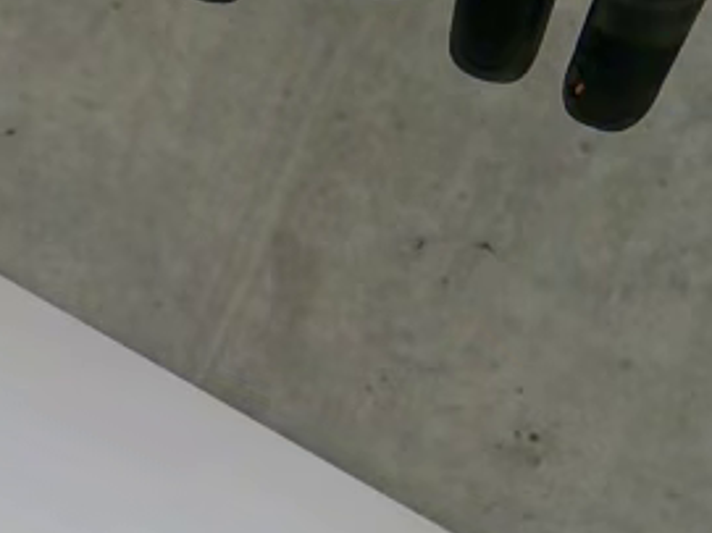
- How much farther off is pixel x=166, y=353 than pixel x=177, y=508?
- 0.200 m
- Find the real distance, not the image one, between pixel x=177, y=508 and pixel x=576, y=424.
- 0.251 m
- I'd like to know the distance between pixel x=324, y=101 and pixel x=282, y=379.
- 0.181 m
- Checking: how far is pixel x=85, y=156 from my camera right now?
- 0.722 m
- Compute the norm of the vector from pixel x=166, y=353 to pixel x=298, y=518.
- 0.191 m
